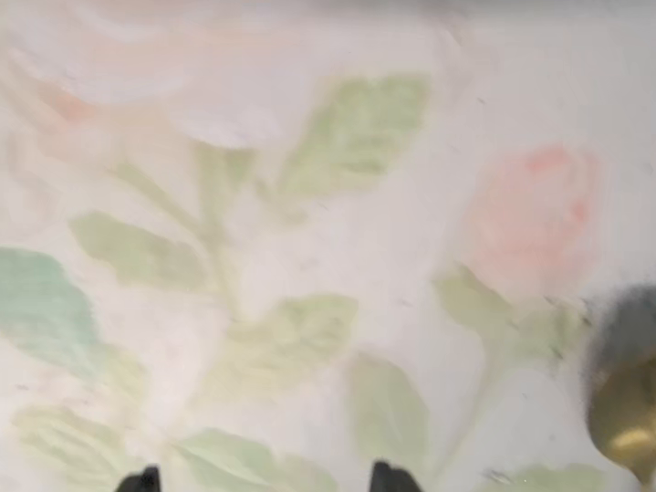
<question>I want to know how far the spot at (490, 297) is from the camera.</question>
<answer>21.2 cm</answer>
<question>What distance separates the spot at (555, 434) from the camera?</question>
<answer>23.1 cm</answer>
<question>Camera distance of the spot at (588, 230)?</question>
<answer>20.8 cm</answer>
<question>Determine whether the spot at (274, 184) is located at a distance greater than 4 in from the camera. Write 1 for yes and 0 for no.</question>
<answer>1</answer>
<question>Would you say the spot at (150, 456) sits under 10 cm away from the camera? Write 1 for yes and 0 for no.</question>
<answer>0</answer>
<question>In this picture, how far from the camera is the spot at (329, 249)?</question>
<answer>20.1 cm</answer>
